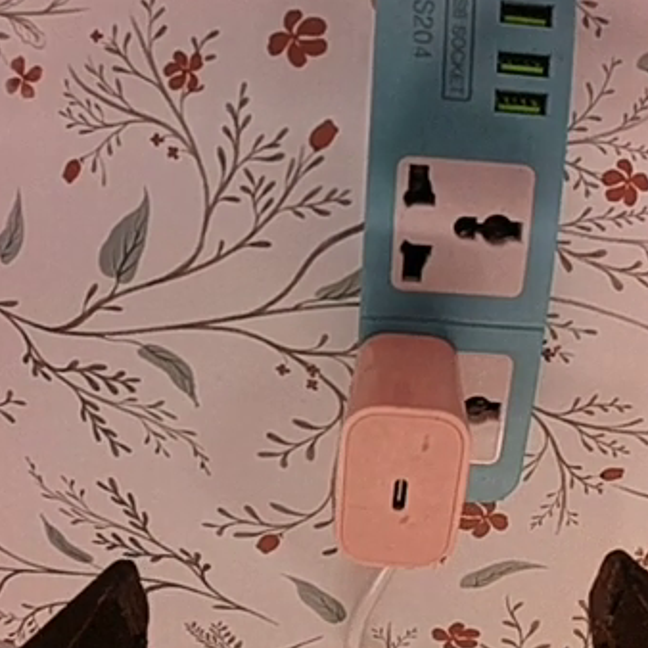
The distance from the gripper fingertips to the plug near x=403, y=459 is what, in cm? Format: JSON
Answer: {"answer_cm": 4.0}
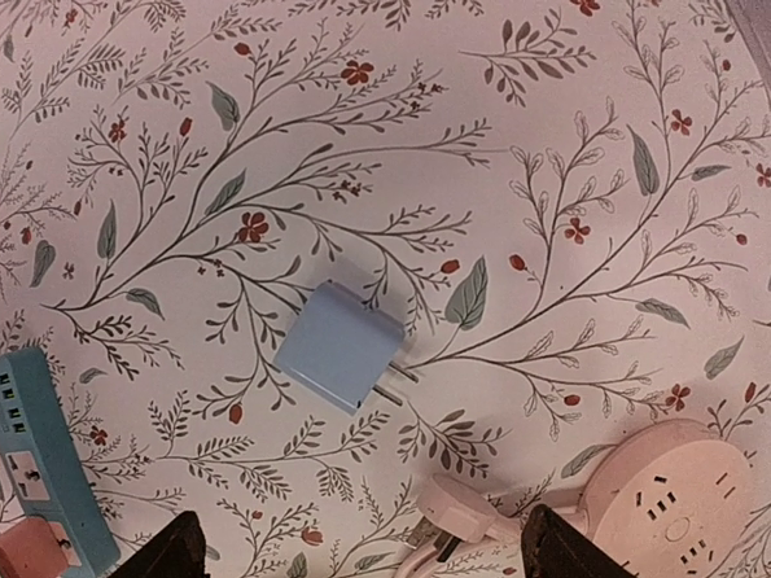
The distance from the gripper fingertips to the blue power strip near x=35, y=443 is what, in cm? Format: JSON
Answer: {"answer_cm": 22.8}
